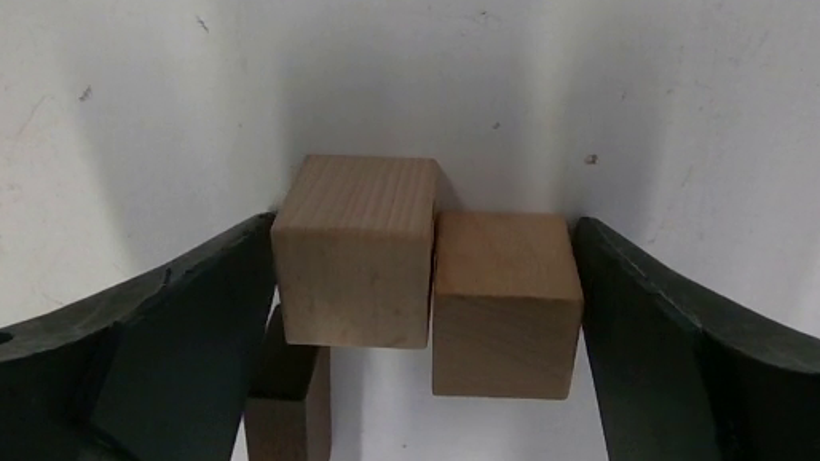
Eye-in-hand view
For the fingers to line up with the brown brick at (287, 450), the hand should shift 3.2 cm left.
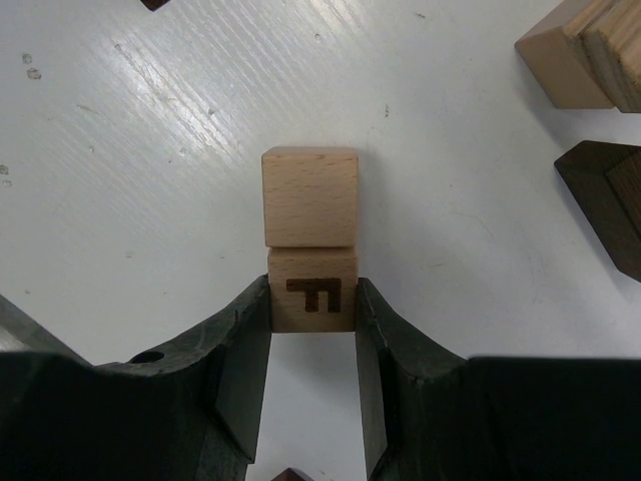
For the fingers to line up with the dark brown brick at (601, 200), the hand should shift 10.2 cm right.
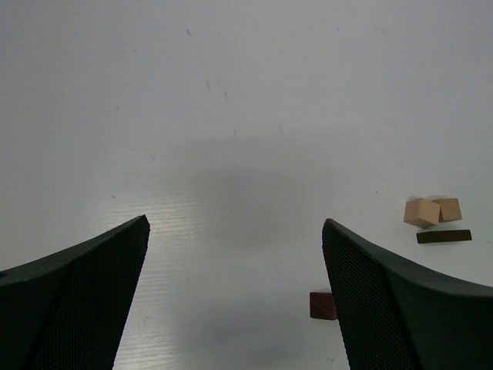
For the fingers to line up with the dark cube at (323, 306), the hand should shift 9.8 cm right.
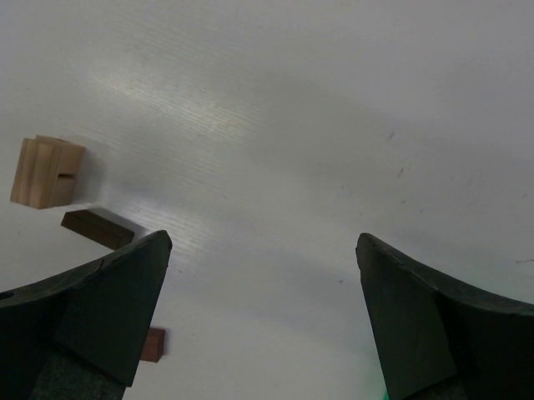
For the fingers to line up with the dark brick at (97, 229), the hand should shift 16.2 cm left.
